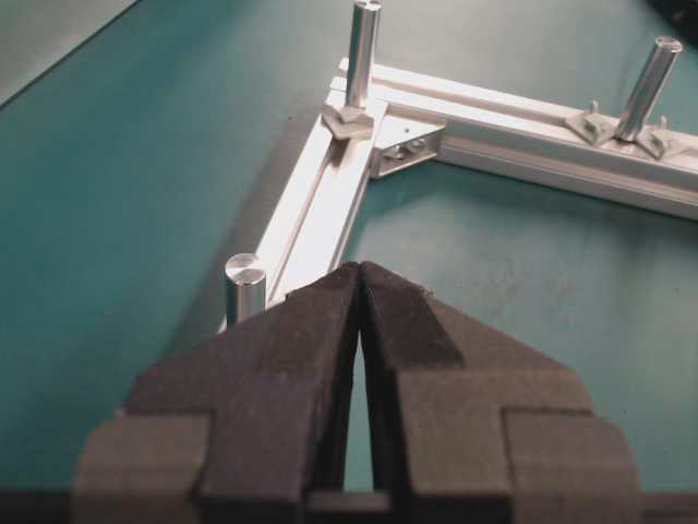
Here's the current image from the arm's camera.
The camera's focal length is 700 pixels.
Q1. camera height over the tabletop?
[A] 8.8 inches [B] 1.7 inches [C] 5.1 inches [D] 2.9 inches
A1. A

